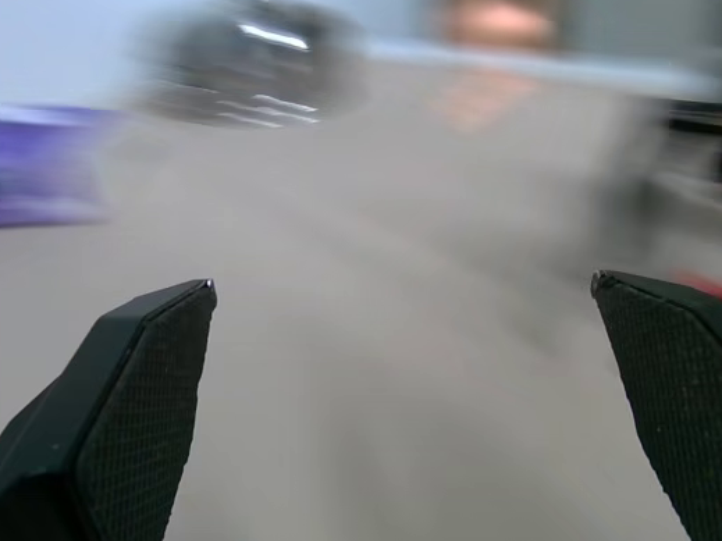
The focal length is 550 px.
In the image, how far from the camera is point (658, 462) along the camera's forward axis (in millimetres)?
82

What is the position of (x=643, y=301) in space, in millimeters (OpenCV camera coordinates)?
(43, 5, 83)

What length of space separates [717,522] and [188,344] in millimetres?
77

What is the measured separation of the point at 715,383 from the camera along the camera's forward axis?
6.9cm

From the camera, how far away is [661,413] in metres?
0.081

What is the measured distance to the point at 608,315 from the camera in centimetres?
9.4

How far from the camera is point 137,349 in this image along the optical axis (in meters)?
0.069

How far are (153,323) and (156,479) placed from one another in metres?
0.021

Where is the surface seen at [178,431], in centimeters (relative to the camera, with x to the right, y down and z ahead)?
(-2.7, 2.4, 8.0)

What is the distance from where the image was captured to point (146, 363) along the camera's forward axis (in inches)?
2.77

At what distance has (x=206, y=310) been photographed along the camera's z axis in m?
0.098

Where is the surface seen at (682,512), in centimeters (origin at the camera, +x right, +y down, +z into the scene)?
(4.4, 3.4, 7.6)

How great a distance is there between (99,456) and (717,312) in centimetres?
7.9

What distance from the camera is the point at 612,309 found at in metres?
0.092

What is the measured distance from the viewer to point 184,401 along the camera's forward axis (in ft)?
0.276

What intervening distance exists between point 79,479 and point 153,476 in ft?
0.053
